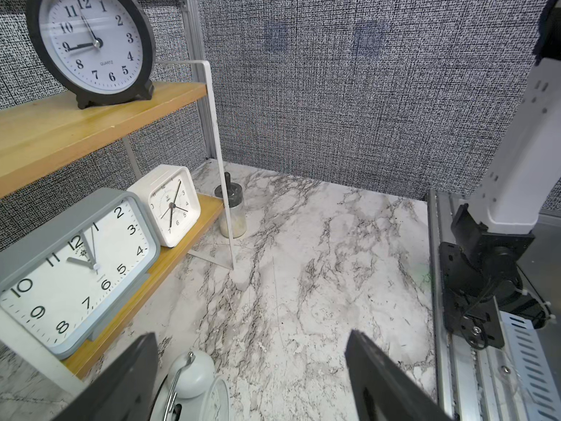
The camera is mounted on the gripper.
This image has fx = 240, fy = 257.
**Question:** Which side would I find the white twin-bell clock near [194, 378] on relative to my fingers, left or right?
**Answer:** I'm going with left.

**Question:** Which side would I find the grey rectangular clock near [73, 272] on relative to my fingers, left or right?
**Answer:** I'm going with left.

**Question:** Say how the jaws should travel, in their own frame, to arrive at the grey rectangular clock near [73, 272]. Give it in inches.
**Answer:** Measured from the fingertips in gripper coordinates, the grey rectangular clock near [73, 272] lies 6.6 inches to the left, 2.8 inches down and 4.8 inches forward.

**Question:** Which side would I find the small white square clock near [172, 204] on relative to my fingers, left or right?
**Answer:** I'm going with left.

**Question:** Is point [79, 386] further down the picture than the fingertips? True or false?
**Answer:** True.

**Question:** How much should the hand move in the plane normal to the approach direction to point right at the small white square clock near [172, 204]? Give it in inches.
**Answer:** It's 3.9 inches to the left and 2.2 inches down in the gripper's frame.

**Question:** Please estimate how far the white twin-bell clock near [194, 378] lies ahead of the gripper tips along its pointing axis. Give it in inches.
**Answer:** Roughly 3.1 inches.

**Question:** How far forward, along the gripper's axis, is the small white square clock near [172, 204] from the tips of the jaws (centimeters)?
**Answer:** 22.7 centimeters.

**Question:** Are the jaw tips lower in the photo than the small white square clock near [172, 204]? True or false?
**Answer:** True.

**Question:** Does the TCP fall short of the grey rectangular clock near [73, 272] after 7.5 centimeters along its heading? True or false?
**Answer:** True

